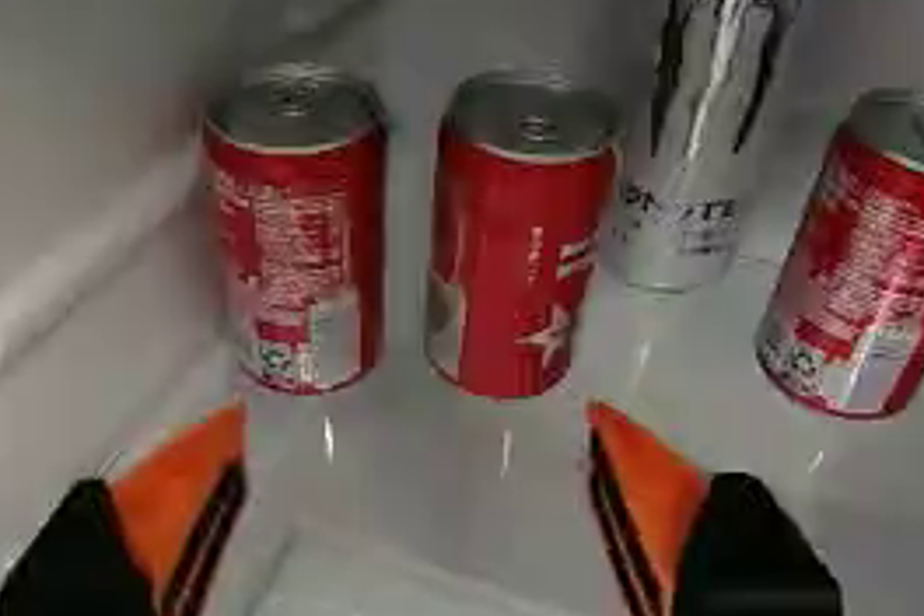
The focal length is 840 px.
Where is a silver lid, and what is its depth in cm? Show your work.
Location: (533, 117)
Opposite edges: (446, 115), (614, 115)
Size in the image = 614 − 446 = 168 px
Physical size ≈ 5.2 cm
Depth = focal length × physical size / size in the image = 840 × 5.2 / 168 = 26.0 cm
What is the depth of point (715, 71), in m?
0.286
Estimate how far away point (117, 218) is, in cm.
24.9
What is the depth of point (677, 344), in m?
0.420
